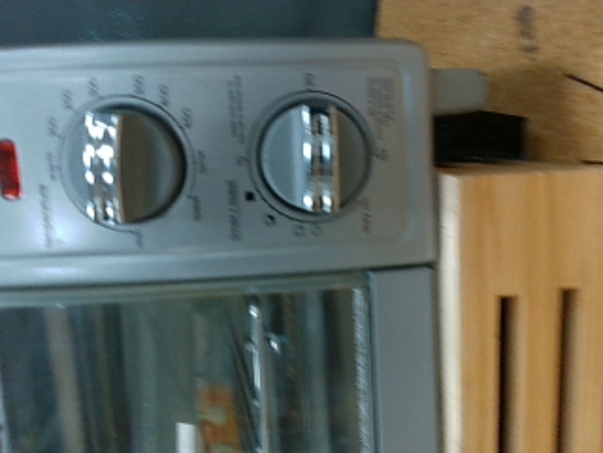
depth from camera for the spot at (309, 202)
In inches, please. Approximately 7.2 inches
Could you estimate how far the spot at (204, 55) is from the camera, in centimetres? Approximately 18.5 centimetres
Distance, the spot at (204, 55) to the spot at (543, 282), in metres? Approximately 0.142 metres
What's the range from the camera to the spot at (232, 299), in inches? Approximately 8.0 inches
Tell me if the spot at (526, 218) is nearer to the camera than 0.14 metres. No
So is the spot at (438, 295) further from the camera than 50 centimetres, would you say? No
